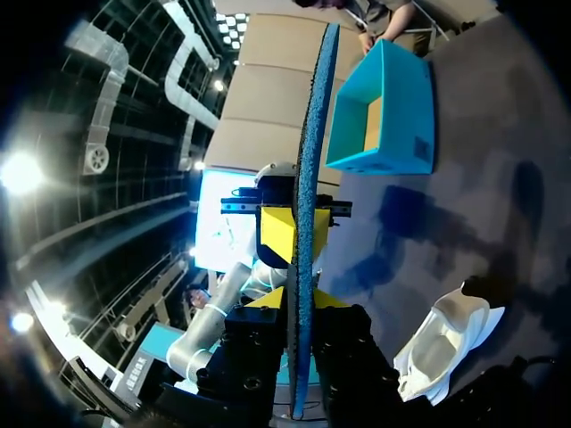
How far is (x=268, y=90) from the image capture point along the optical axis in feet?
6.021

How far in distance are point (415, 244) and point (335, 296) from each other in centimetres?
47.3

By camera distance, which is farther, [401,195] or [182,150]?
[182,150]

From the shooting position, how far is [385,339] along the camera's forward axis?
34.7 cm

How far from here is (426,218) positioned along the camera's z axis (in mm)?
313

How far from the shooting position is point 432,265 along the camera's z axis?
27.9cm

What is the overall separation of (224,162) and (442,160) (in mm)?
1895

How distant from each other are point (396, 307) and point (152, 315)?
22.673ft

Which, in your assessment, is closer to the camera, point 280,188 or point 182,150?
point 280,188

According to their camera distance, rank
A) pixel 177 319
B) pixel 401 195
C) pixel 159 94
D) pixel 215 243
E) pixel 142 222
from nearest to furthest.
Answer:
pixel 401 195 < pixel 215 243 < pixel 159 94 < pixel 142 222 < pixel 177 319

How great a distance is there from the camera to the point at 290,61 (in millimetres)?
1694

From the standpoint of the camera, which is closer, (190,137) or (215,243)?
(215,243)

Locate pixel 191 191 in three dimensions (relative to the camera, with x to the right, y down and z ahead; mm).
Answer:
(-3677, -967, 5674)

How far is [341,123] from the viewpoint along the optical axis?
1.999 ft

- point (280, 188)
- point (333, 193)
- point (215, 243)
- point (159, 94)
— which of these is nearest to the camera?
point (280, 188)

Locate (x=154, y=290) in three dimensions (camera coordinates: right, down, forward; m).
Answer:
(-4.578, 2.263, 4.385)

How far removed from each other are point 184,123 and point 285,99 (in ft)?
14.518

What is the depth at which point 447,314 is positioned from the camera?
0.418 feet

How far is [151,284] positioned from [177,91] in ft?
18.550

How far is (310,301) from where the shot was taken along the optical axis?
0.076m

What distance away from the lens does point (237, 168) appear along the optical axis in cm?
180.2

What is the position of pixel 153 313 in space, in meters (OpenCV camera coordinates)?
(-4.764, 3.087, 4.195)

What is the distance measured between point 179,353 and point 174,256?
6.474 meters
